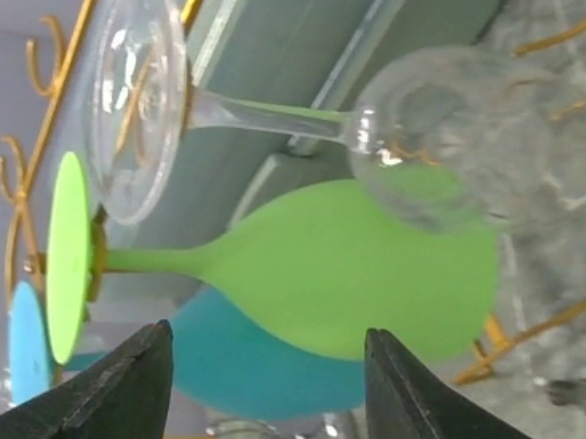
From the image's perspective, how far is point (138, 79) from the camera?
0.19 m

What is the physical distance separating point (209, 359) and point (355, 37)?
0.25 metres

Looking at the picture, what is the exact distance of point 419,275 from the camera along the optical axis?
0.27 meters

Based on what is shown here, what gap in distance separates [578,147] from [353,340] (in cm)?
11.2

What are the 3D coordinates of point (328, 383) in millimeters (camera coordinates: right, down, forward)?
(17, 82, 342)

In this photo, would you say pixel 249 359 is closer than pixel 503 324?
Yes

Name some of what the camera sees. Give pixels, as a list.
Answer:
- clear glass [471, 155]
- green glass [350, 270]

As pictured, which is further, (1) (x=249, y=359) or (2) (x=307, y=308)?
(1) (x=249, y=359)

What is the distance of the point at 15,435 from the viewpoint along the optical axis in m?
0.08

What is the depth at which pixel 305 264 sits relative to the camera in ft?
0.88

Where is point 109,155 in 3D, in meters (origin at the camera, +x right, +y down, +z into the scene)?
(-0.056, -0.019, 0.212)

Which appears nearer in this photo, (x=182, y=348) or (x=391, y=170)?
(x=391, y=170)

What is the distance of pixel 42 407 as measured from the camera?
9.4 cm

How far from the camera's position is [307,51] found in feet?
1.58

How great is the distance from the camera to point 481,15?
1.661ft

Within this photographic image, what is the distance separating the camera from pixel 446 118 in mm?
234

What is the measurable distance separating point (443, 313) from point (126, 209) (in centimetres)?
14.4
